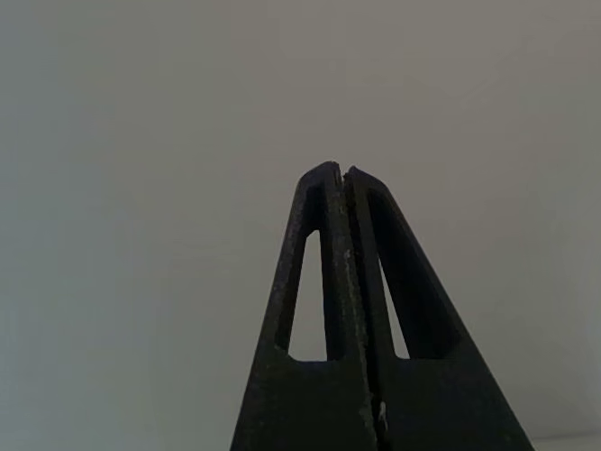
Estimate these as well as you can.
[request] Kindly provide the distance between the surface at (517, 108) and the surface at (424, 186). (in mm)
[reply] approx 109 millimeters
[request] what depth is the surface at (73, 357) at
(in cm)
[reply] Looks like 69.5 centimeters.
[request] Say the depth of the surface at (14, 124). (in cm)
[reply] The camera is 49.0 centimeters from the surface at (14, 124).
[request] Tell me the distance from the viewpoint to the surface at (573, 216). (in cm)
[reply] 60.7 centimeters.
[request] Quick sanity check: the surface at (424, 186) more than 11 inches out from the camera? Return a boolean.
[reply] true
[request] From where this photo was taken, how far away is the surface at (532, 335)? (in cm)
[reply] About 73.1 centimeters from the camera.
